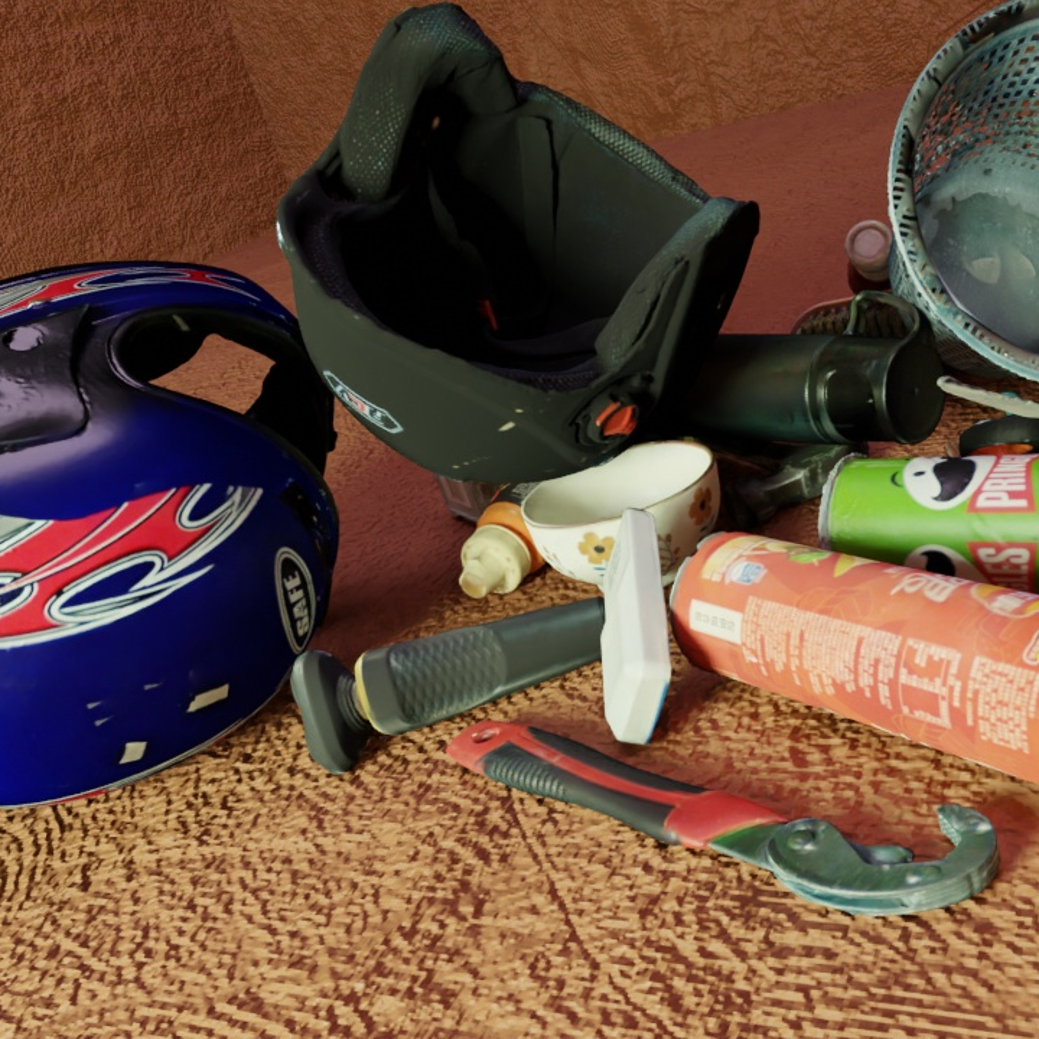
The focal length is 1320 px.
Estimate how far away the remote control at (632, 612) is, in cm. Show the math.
Opposite edges: (627, 509), (641, 744)
True size parallel to the image plane ≈ 11.2 cm
Size in the image = √((641 − 627)² + (744 − 509)²) = 235 px
Depth = focal length × true size ÷ size in the image = 1320 × 11.2 ÷ 235 = 62.9 cm
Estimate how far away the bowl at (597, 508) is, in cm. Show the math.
Opposite edges: (521, 512), (718, 512)
True size parallel to the image plane ≈ 11.2 cm
Size in the image = 718 − 521 = 197 px
Depth = focal length × true size ÷ size in the image = 1320 × 11.2 ÷ 197 = 75.0 cm
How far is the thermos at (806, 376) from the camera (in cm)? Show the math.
Opposite edges: (675, 406), (944, 404)
True size parallel to the image plane ≈ 16.7 cm
Size in the image = √((944 − 675)² + (406 − 404)²) = 269 px
Depth = focal length × true size ÷ size in the image = 1320 × 16.7 ÷ 269 = 81.9 cm
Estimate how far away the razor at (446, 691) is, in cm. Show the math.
Opposite edges: (301, 715), (599, 657)
True size parallel to the image plane ≈ 15.3 cm
Size in the image = √((599 − 301)² + (715 − 657)²) = 304 px
Depth = focal length × true size ÷ size in the image = 1320 × 15.3 ÷ 304 = 66.4 cm
